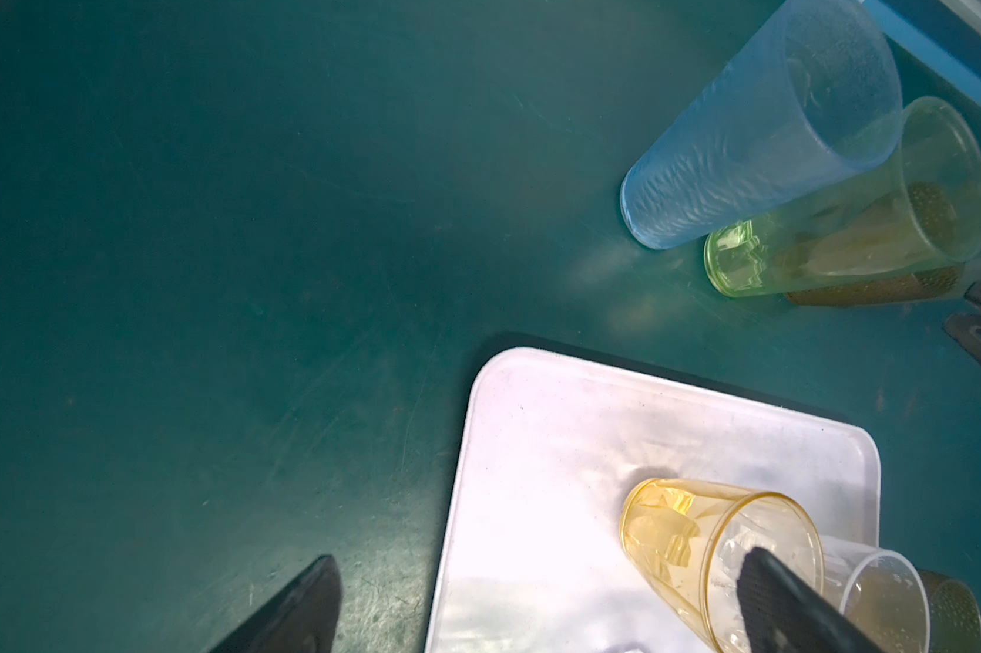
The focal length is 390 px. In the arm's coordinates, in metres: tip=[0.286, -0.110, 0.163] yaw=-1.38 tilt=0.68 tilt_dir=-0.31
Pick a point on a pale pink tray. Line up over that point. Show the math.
Pale pink tray: pixel (533, 443)
Where the gripper would land: (442, 466)
Error right in the image ~ 0.056 m
Error up in the image ~ 0.010 m
Image right, in the arm's axes = (cos(yaw), sin(yaw)) = (cos(-1.38), sin(-1.38)) = (0.190, -0.982)
Image up, in the arm's axes = (-sin(yaw), cos(yaw)) = (0.982, 0.190)
Move = error right * image right + error up * image up = 0.056 * (0.190, -0.982) + 0.010 * (0.982, 0.190) = (0.020, -0.053) m
Goal = tip + move = (0.286, -0.110) + (0.020, -0.053) = (0.306, -0.163) m
Length of the move = sqrt(0.020**2 + (-0.053)**2) = 0.057 m
Lined up before the move (within 0.02 m)? 0.057 >= 0.02, so no
